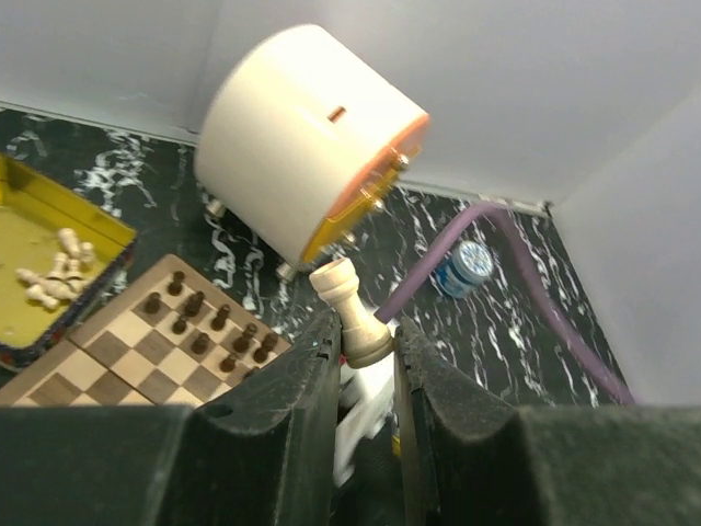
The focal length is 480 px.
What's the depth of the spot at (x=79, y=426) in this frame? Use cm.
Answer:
3 centimetres
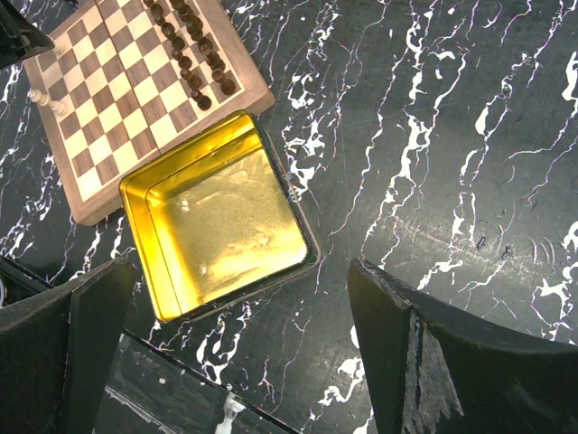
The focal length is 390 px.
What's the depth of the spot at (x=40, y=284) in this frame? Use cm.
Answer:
50 centimetres
